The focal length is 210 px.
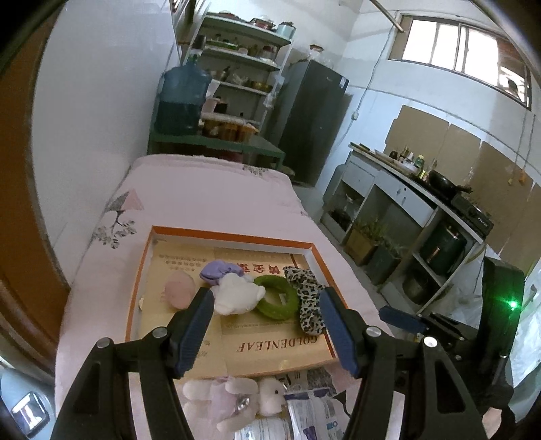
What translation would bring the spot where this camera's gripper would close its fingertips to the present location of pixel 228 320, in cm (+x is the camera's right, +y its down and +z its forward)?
(-5.1, 7.3, 11.5)

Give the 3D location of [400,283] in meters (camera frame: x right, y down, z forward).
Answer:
(0.907, 0.326, 1.191)

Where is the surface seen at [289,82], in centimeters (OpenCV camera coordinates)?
(23.2, -171.3, 184.7)

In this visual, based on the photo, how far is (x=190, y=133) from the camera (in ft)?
3.251

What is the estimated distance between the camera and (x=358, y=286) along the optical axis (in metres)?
0.397

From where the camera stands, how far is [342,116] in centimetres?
209.8

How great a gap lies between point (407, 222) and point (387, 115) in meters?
1.170

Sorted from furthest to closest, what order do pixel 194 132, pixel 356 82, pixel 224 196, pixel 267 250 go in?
pixel 356 82, pixel 194 132, pixel 224 196, pixel 267 250

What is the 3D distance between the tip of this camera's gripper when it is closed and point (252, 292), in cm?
11.1

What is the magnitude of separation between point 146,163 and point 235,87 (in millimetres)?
1745

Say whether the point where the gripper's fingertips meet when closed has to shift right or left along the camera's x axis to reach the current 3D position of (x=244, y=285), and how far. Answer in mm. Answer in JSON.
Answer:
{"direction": "left", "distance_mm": 28}

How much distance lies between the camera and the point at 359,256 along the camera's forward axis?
4.623ft

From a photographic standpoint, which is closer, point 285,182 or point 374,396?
point 374,396

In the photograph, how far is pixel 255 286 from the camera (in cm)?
24.6

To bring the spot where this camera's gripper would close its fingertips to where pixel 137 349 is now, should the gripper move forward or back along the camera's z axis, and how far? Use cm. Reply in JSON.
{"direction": "back", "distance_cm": 6.6}

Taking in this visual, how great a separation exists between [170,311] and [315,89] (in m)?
2.336

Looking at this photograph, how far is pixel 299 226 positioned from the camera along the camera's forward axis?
512 millimetres

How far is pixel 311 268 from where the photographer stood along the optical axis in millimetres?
384

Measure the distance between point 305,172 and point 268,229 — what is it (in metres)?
2.207

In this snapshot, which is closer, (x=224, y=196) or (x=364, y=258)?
(x=224, y=196)

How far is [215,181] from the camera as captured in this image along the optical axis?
22.33 inches

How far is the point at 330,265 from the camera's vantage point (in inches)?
16.69

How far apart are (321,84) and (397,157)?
1.106 m

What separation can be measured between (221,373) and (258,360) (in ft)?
0.156

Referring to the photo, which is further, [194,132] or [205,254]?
[194,132]

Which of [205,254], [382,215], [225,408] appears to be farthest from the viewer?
[382,215]

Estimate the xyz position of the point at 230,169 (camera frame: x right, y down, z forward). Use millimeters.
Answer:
(-127, -221, 660)
